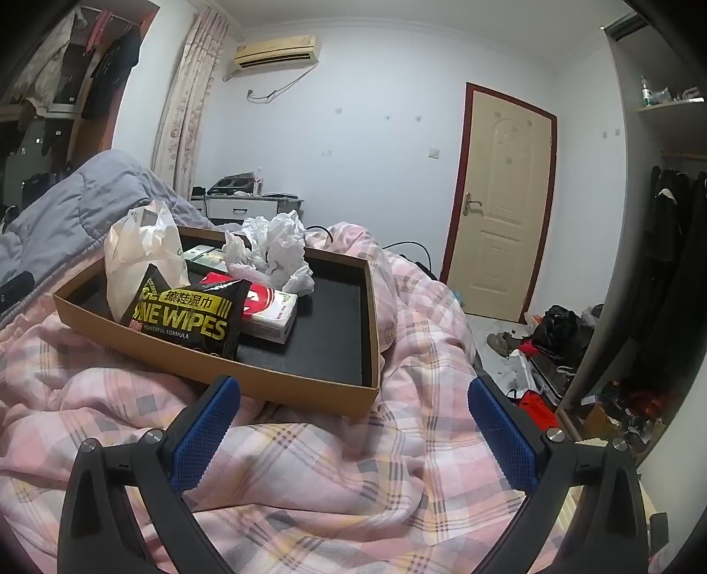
At what distance from the camera does the crumpled white plastic bag at pixel (272, 252) appear? In inches, please. No need to be exact.
11
At what distance from the camera does the cardboard box lid at pixel (305, 389) appear? In inches, please. No need to be exact.
6
At what distance from the camera does the red-and-white tissue pack at pixel (270, 314) appear? In inches, please. No need to be exact.
9
At what distance from the camera does the rumpled pink plaid duvet at pixel (309, 477) appear? In inches, please. No need to be exact.
5
At what distance from the camera does the surface at (197, 268) appear? In inches, please. No need to be exact.
11
At what distance from the camera does the surface at (317, 410) appear? In inches, please. No need to be exact.
7
